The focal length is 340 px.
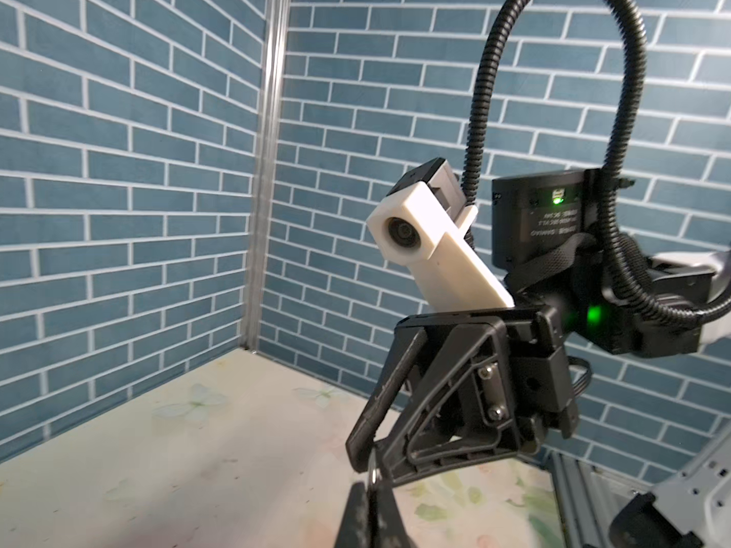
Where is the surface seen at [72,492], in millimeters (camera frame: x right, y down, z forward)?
(-360, 251, 409)

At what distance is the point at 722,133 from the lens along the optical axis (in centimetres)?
52.3

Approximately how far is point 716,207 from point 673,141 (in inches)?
4.56

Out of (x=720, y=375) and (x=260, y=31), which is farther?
(x=260, y=31)

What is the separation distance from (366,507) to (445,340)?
10.2cm

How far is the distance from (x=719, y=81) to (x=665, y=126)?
7.5 cm

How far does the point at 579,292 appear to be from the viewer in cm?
22.6

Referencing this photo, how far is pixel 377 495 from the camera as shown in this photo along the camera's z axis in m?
0.08

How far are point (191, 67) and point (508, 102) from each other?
1.773ft

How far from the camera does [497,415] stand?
0.16m

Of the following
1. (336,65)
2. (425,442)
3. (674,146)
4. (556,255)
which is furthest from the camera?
(336,65)

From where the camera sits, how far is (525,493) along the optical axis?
0.55 m

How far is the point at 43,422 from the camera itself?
0.49 m

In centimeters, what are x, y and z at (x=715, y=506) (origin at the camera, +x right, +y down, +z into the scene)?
(33.6, 20.7, 31.3)

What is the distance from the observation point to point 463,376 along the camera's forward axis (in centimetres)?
15.7

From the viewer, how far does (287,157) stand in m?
0.79

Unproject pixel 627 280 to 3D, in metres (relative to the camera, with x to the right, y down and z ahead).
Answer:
(0.157, 0.005, 0.205)

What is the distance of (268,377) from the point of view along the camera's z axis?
2.396 feet

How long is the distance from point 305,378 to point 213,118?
1.696 ft

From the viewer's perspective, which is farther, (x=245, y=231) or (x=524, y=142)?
(x=245, y=231)

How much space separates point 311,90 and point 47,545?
2.547 feet

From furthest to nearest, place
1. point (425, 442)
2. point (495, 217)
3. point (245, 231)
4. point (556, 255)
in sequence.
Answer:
point (245, 231) → point (495, 217) → point (556, 255) → point (425, 442)
